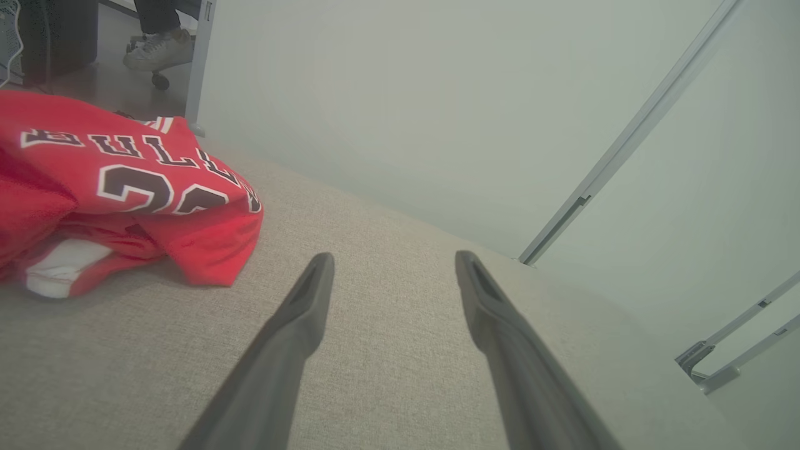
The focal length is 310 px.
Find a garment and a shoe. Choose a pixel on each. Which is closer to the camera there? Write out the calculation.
Garment: at (120, 197), depth ≈ 16.8 cm
Shoe: at (165, 52), depth ≈ 130.8 cm
Comparison: 16.8 < 130.8
Closer: garment
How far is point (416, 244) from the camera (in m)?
0.45
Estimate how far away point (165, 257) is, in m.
0.25
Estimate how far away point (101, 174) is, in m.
0.16
